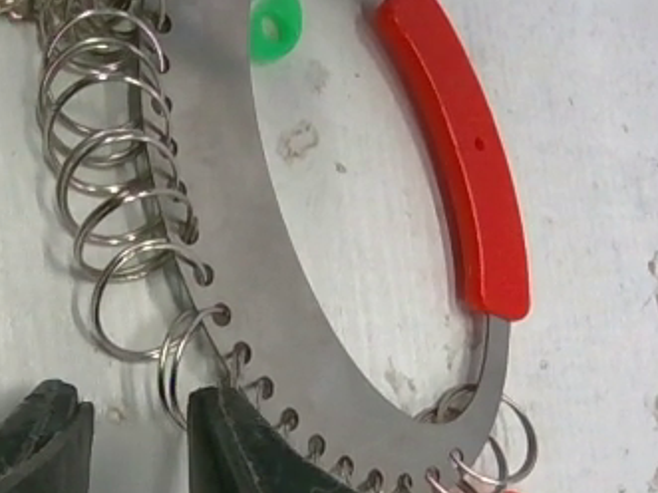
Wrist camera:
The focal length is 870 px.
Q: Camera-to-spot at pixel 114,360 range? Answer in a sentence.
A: The distance between the camera and the spot at pixel 114,360 comes out to 153 millimetres.
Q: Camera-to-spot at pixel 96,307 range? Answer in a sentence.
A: The distance between the camera and the spot at pixel 96,307 comes out to 151 millimetres.
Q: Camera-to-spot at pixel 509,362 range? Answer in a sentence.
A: The distance between the camera and the spot at pixel 509,362 comes out to 216 millimetres.
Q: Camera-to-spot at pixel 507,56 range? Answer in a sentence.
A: The distance between the camera and the spot at pixel 507,56 comes out to 235 millimetres.
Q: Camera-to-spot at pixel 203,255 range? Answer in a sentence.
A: The distance between the camera and the spot at pixel 203,255 comes out to 160 millimetres.
